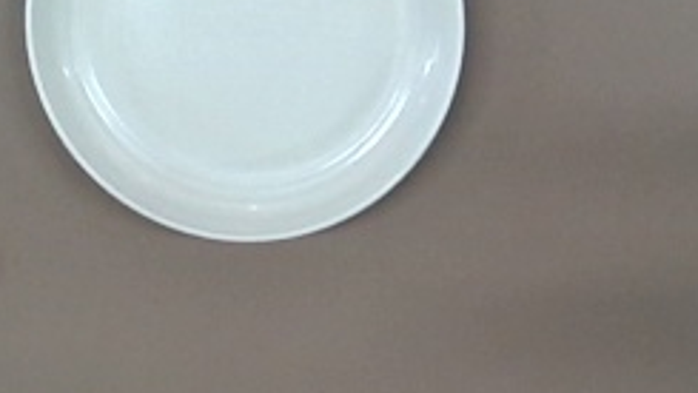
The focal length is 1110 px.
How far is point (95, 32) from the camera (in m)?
0.52
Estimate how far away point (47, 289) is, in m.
0.56
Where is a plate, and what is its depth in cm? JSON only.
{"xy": [243, 1], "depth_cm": 51.7}
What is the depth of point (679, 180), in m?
0.55
